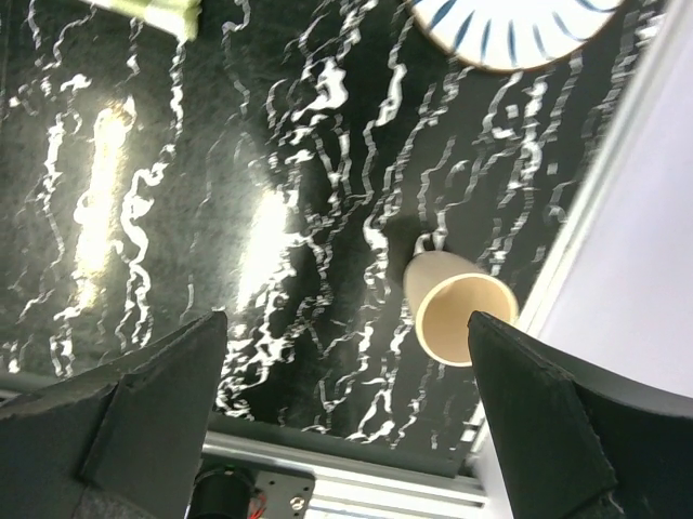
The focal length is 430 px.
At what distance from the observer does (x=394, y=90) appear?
370 millimetres

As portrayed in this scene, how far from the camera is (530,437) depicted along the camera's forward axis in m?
0.100

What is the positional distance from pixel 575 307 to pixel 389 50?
0.316 m

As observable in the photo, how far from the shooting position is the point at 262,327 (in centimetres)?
42.8

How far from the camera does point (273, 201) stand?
390mm

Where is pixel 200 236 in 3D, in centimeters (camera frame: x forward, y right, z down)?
(39.3, -13.9, -2.6)

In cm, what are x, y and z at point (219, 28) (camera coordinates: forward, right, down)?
(34.2, -10.7, -19.2)

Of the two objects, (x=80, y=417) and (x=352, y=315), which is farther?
(x=352, y=315)

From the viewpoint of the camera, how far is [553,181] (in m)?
0.408

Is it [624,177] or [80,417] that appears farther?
[624,177]

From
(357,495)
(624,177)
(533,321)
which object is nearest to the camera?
(624,177)

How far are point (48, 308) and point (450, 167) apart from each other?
40.5 cm

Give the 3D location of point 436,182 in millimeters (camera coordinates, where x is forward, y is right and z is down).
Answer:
(398, 81, -77)

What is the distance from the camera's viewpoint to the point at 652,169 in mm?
399

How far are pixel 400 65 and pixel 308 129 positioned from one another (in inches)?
3.79

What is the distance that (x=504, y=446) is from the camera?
0.385 ft

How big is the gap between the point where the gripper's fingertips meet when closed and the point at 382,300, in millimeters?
284

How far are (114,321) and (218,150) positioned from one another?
19.7 cm

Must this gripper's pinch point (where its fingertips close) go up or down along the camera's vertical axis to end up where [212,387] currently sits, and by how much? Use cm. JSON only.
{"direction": "down", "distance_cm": 2.0}

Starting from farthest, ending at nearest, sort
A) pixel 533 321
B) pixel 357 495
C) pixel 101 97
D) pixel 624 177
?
pixel 357 495 > pixel 533 321 > pixel 624 177 > pixel 101 97

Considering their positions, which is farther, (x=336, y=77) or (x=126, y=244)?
(x=126, y=244)

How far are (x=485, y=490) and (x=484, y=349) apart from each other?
0.491 m

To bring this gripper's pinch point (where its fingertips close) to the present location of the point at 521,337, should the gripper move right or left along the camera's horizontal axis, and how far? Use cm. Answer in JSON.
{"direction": "right", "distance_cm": 4.8}

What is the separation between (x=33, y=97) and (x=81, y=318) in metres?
0.200

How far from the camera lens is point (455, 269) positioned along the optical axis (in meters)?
0.329

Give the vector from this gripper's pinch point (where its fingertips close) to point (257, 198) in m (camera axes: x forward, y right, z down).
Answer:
(0.238, -0.084, -0.080)

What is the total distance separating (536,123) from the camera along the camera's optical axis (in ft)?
1.279
